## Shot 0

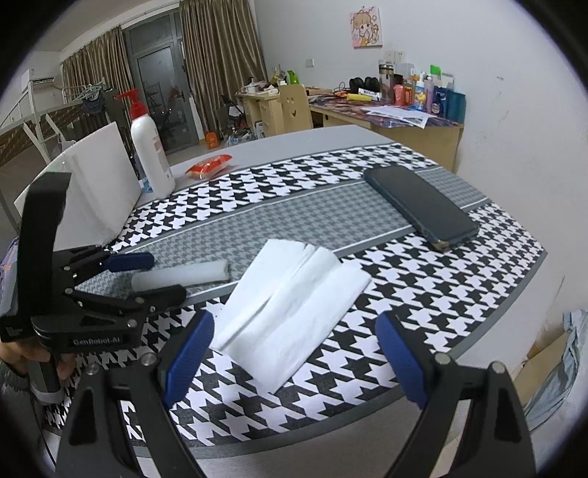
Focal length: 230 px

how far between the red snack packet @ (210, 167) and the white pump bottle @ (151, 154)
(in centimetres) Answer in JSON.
{"result_cm": 10.3}
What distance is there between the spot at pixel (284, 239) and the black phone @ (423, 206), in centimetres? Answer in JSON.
{"result_cm": 15.7}
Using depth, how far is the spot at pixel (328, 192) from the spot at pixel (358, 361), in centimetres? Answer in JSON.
{"result_cm": 20.6}
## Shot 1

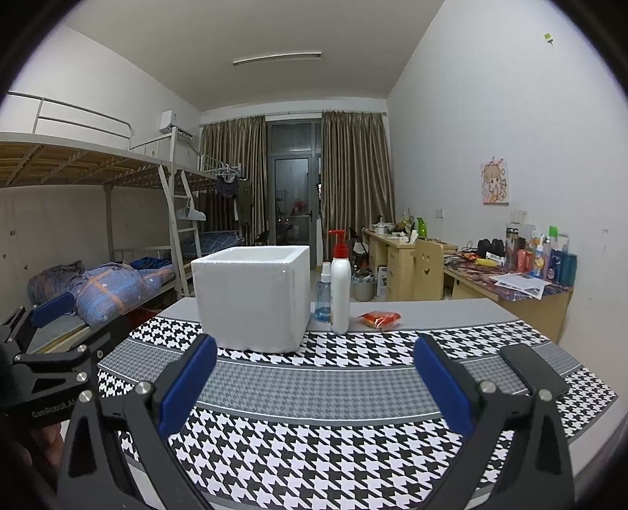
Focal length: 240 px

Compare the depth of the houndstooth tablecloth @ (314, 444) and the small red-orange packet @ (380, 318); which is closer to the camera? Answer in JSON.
{"result": "houndstooth tablecloth"}
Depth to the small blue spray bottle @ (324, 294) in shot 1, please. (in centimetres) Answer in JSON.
{"result_cm": 50.6}
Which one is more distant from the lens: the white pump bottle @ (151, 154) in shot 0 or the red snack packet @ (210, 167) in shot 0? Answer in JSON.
{"result": "red snack packet"}
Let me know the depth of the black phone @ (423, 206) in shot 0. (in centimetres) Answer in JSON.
{"result_cm": 21.7}
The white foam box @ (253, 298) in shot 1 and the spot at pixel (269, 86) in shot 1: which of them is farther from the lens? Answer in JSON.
{"result": "spot at pixel (269, 86) in shot 1"}
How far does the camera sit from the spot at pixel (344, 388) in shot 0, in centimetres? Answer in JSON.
{"result_cm": 11.7}
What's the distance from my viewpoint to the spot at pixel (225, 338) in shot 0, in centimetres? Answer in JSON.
{"result_cm": 14.6}
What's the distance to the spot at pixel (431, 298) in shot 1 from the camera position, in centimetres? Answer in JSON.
{"result_cm": 115.9}
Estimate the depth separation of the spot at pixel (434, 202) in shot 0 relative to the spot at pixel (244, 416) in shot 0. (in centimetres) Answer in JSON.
{"result_cm": 11.2}
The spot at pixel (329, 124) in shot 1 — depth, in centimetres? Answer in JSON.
{"result_cm": 351.2}
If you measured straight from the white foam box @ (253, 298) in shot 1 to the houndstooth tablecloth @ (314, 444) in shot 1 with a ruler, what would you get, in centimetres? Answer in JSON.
{"result_cm": 22.8}
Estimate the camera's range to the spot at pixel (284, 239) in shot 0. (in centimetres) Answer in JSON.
{"result_cm": 21.9}
